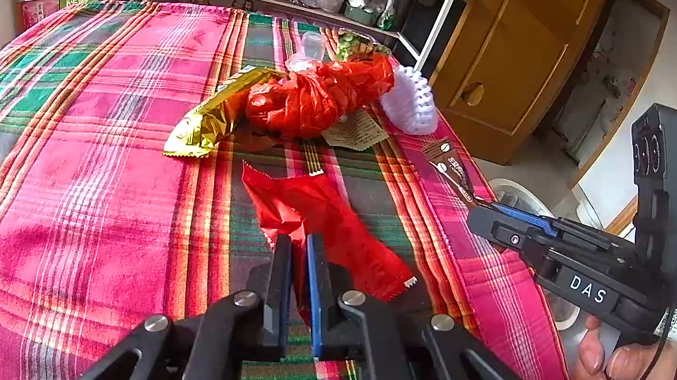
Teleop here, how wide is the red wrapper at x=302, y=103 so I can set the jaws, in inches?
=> It's about 1.8 inches across.
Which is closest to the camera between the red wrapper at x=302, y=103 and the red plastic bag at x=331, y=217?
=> The red plastic bag.
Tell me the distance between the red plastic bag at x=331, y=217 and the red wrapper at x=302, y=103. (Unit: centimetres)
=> About 8.2 centimetres, straight-line.
